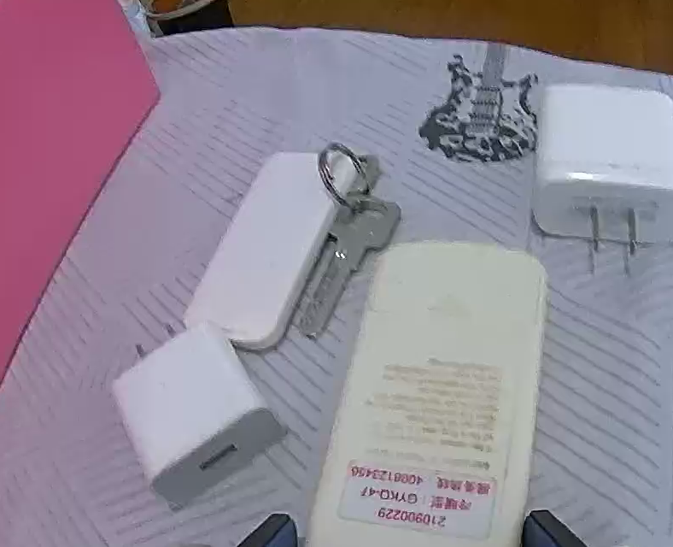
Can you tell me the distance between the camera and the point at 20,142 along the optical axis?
234mm

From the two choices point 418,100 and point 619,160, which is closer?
point 619,160

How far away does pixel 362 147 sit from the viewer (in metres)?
0.259

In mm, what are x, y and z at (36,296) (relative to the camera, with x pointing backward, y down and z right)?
(-251, 5, -128)

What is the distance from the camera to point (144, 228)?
26.2cm

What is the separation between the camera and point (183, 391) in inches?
7.18

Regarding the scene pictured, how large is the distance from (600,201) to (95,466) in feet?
0.615

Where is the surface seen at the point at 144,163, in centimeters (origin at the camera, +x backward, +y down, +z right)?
(-28.9, -5.3, -9.0)

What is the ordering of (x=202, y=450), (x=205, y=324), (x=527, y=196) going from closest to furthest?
(x=202, y=450) < (x=205, y=324) < (x=527, y=196)

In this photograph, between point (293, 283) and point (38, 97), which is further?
point (38, 97)

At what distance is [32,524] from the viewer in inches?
7.51

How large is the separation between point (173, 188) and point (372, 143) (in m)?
0.088

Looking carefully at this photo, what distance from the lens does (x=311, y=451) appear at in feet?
0.601

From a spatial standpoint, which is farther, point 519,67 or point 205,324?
point 519,67

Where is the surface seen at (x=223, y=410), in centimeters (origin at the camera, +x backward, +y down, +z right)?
(-17.5, 3.8, -3.2)

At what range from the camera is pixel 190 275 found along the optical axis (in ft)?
0.781

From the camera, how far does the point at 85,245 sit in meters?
0.266

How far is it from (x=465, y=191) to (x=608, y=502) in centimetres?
12.4

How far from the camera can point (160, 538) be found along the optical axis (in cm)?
17.7

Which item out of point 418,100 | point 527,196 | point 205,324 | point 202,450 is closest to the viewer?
point 202,450

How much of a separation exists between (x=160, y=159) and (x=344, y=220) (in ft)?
0.352

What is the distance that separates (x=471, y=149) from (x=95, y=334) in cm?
16.2

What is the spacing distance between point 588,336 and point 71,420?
17.8 cm
